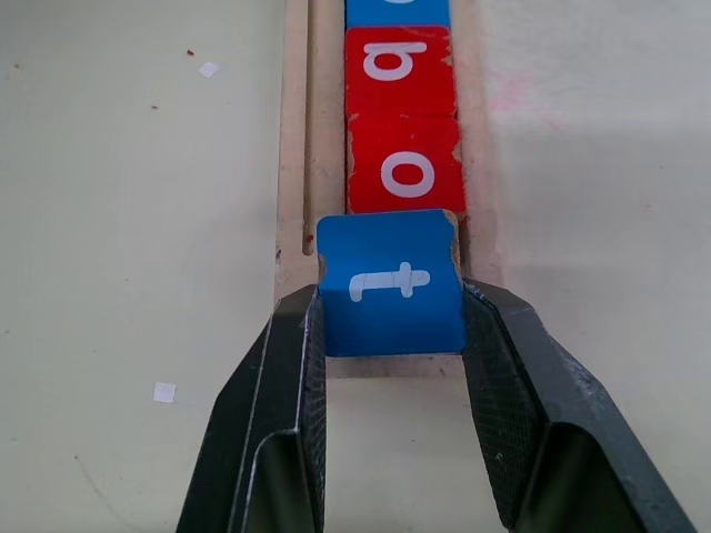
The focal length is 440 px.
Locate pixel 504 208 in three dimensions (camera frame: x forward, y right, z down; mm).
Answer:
(126, 45, -17)

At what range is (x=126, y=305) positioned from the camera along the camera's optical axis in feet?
0.398

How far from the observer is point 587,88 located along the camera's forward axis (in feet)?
0.453

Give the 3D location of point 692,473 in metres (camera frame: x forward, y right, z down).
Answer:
(0.111, 0.088, 0.053)

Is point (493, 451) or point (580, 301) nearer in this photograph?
point (493, 451)

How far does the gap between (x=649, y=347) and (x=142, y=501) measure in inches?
5.50

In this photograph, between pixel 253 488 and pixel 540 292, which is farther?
pixel 540 292

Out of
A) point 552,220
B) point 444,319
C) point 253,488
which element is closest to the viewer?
point 253,488

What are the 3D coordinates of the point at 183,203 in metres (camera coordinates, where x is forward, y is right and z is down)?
(0.126, -0.048, -0.018)

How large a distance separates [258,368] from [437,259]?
0.154ft

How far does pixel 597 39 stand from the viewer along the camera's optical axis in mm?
143

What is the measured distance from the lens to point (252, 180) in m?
0.127

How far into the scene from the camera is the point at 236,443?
0.190ft

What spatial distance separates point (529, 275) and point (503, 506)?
0.068 metres

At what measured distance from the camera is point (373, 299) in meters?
0.095

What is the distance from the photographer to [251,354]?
7.0 centimetres

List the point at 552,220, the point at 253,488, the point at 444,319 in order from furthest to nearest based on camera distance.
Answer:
the point at 552,220 → the point at 444,319 → the point at 253,488

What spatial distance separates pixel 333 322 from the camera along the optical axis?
95 millimetres

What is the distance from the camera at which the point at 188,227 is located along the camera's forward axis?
0.125 meters

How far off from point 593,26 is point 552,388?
0.137 m

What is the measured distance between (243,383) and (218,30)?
0.122 meters

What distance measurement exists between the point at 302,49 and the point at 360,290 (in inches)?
3.14
